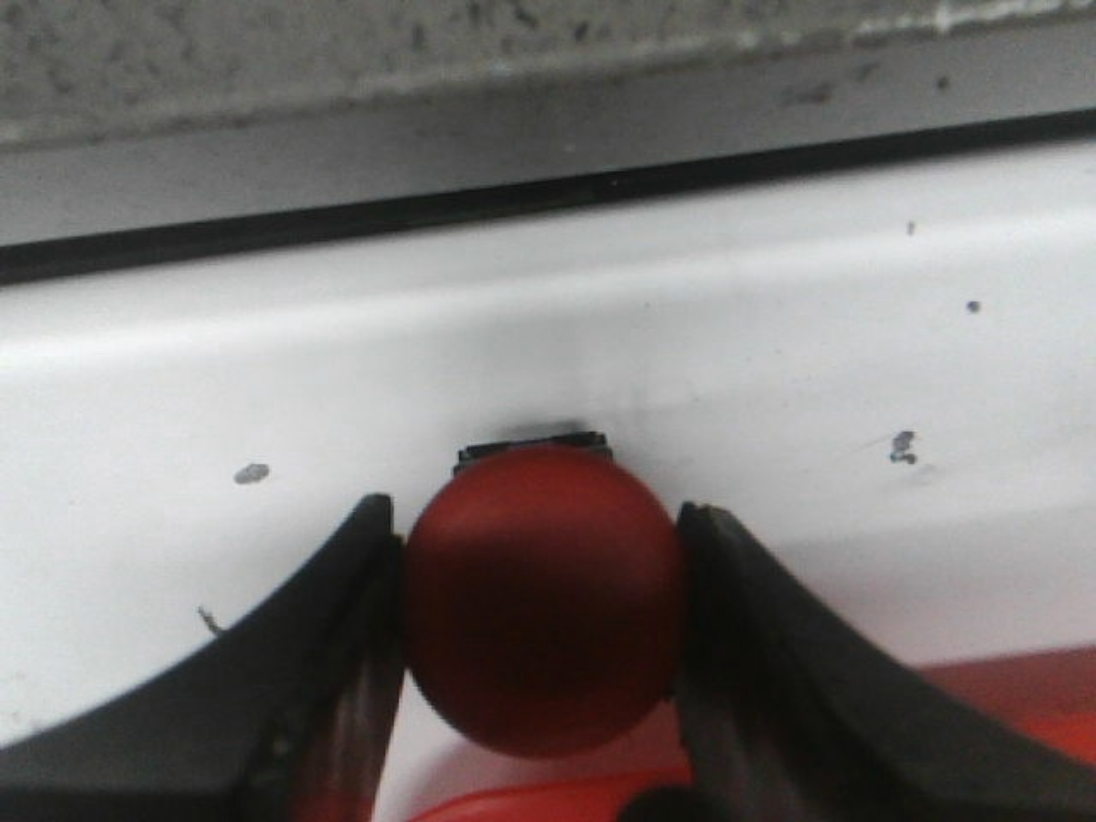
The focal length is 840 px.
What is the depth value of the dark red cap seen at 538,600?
10.3 centimetres.
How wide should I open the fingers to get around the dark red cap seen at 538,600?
3.5 centimetres.
